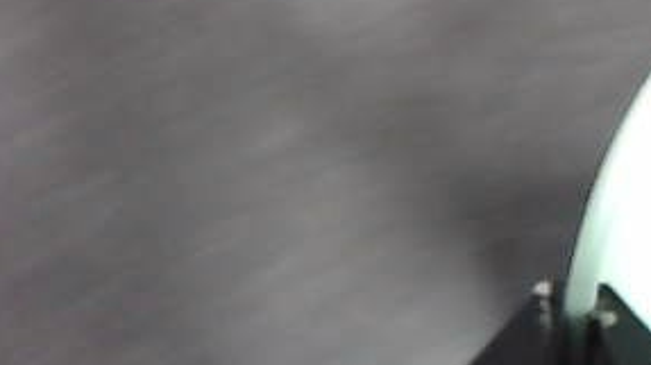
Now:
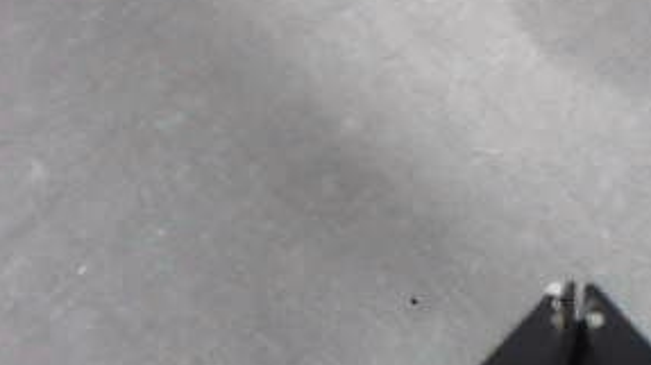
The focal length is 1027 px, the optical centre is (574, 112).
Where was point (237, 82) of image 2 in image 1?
[96, 15]
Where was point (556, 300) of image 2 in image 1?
on the gripper
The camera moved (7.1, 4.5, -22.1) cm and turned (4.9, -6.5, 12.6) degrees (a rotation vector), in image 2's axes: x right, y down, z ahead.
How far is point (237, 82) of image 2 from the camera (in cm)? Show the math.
In image 1: (96, 15)
Lens distortion: small
Without the rotation = (96, 15) rotated by (-4.9, 6.5, -12.6) degrees = (231, 194)
Parallax in y = 194 - 82 = 112 px
Pixels from centre = 194 - 112 = 82 px
Depth = (focal length * move down - pixels from centre * move ahead) / parallax = (1027 * 4.5 - 82 * (-22.1)) / 112 = (4621.5 - (-1812.2)) / 112 = 6433.7 / 112 = 57.4 cm
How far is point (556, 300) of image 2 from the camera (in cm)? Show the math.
In image 1: it moves with the camera, so can't triangulate
Depth by eye ~ 13.1 cm
